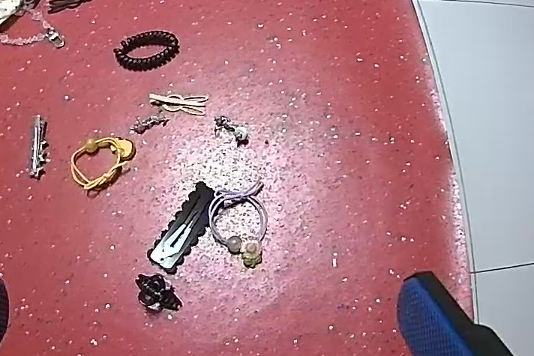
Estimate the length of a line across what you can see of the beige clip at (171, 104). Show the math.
Real span ≈ 5.2 cm
Edge pixels: (151, 104), (206, 105)
Apparent span = √((206 − 151)² + (105 − 104)²) = 55 px
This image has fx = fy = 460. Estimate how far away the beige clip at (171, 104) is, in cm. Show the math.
Distance from the camera = focal length × real span ÷ apparent span = 460 × 5.2 ÷ 55 = 43.5 cm
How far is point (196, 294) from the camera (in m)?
0.365
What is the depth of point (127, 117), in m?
0.439
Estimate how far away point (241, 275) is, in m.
0.367
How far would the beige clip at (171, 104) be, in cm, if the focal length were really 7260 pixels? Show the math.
Distance from the camera = focal length × real span ÷ apparent span = 7260 × 5.2 ÷ 55 = 686.4 cm
